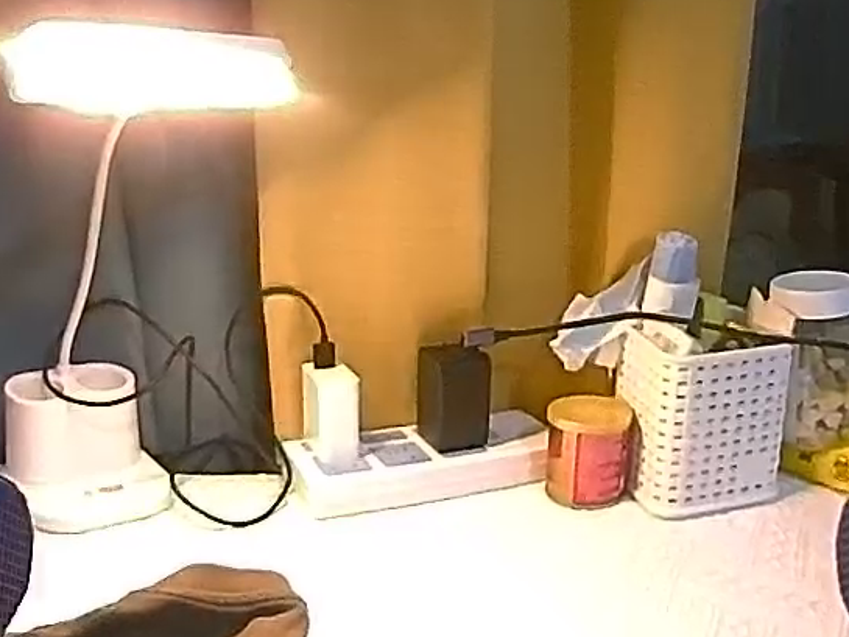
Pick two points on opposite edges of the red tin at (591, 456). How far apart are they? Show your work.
Actual span ≈ 7.5 cm
Edges: (591, 394), (591, 508)
Span in pixels = 508 - 394 = 114 px
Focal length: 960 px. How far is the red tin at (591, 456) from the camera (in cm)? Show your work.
Distance from the camera = focal length × actual span / span in pixels = 960 × 7.5 / 114 = 63.2 cm
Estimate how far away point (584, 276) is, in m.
0.69
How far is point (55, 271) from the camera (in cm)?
56.9
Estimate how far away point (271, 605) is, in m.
0.42
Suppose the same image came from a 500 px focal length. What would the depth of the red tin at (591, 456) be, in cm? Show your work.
Distance from the camera = focal length × actual span / span in pixels = 500 × 7.5 / 114 = 32.9 cm
